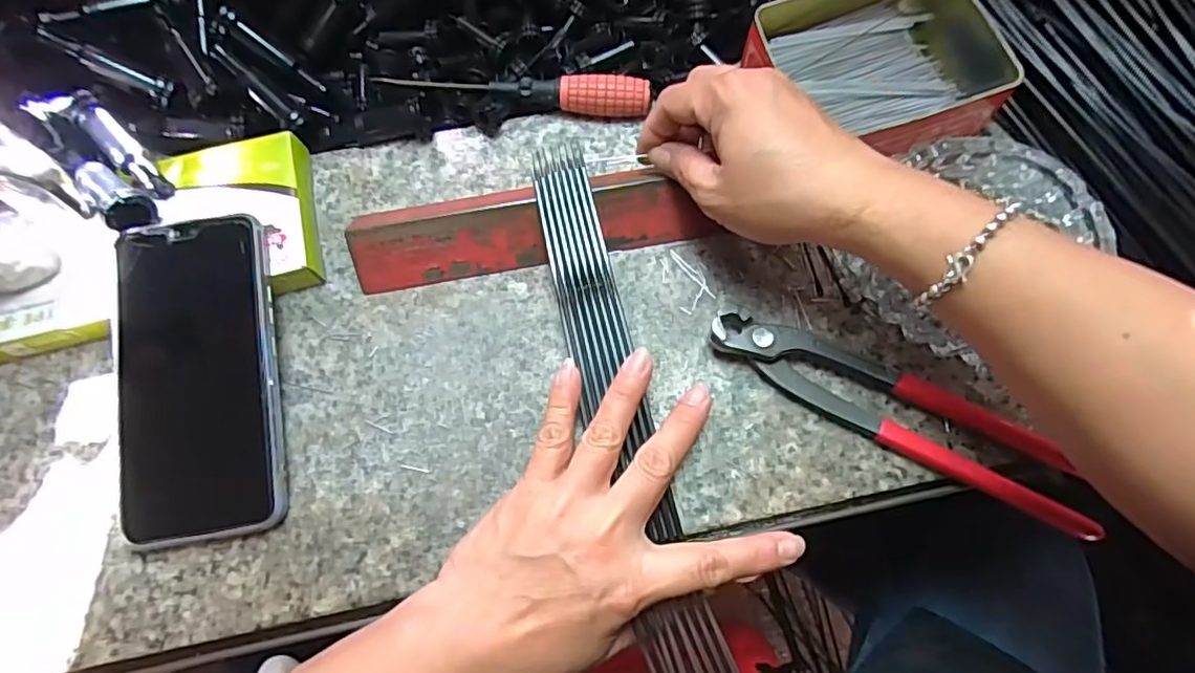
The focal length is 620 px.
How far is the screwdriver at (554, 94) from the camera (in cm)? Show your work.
Opposite edges: (372, 81), (650, 81)
Actual span across the view ~ 16.5 cm
Span in pixels = 650 - 372 = 278 px
Distance = focal length * actual span / span in pixels = 620 * 16.5 / 278 = 36.8 cm
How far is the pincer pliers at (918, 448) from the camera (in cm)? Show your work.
Opposite edges: (710, 344), (1104, 530)
Actual span across the view ~ 21.5 cm
Span in pixels = sqrt((1104 - 710)**2 + (530 - 344)**2) = 436 px
Distance = focal length * actual span / span in pixels = 620 * 21.5 / 436 = 30.6 cm
